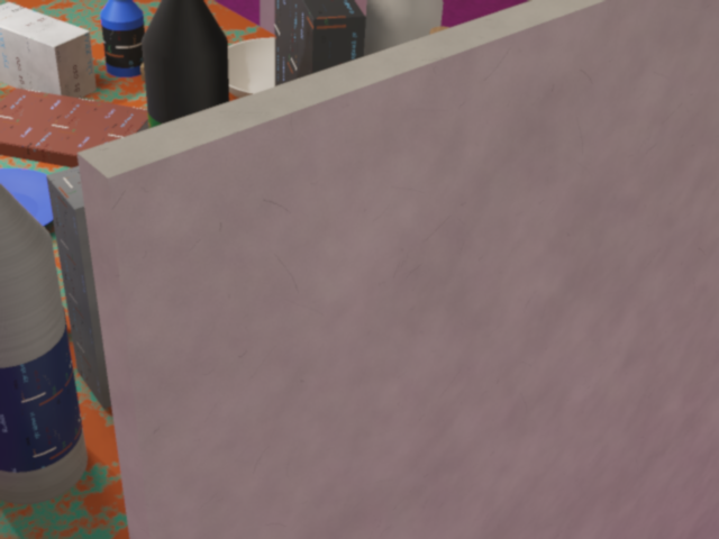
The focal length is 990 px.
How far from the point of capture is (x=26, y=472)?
80.8 cm

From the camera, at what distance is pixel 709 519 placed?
113.8 centimetres

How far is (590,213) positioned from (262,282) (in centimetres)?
23.9

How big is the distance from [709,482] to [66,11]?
122.1 centimetres

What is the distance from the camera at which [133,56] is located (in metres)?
1.44

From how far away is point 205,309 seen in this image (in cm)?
38.3

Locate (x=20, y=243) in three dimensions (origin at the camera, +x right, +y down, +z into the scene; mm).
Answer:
(-240, -19, 703)

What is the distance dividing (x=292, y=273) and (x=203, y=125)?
0.08 m

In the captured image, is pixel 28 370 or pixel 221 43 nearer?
pixel 28 370

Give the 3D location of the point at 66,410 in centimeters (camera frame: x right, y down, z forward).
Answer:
(-23.7, 11.4, 80.4)

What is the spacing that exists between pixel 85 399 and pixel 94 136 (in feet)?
1.52

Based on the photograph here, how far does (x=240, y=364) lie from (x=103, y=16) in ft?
3.68

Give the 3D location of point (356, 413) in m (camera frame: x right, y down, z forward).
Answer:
(-0.001, 0.072, 0.497)

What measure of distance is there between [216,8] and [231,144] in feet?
4.60

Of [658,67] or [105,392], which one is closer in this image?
[658,67]

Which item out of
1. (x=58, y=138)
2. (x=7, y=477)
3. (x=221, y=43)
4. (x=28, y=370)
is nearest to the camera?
(x=28, y=370)

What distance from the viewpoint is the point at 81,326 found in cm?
89.1

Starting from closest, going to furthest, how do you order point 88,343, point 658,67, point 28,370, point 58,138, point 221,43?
point 658,67
point 28,370
point 88,343
point 221,43
point 58,138

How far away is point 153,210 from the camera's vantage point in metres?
0.34

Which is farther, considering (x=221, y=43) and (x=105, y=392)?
(x=221, y=43)

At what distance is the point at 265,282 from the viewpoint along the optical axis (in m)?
0.40

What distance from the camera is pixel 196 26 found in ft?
3.25

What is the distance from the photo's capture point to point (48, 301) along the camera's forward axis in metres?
0.74
